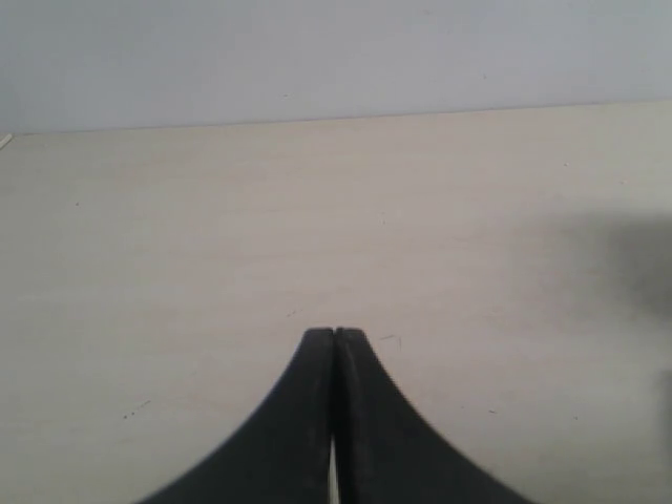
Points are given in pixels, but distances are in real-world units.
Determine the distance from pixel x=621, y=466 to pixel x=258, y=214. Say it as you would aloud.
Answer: three hundred thirty-five millimetres
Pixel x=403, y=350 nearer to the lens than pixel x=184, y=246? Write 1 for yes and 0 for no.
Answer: 1
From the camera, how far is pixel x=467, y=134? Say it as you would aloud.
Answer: six hundred five millimetres
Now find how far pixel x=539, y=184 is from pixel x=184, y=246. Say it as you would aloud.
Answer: three hundred forty-two millimetres
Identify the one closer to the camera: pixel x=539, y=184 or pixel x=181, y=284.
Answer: pixel x=181, y=284
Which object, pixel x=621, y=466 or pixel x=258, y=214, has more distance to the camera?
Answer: pixel x=258, y=214
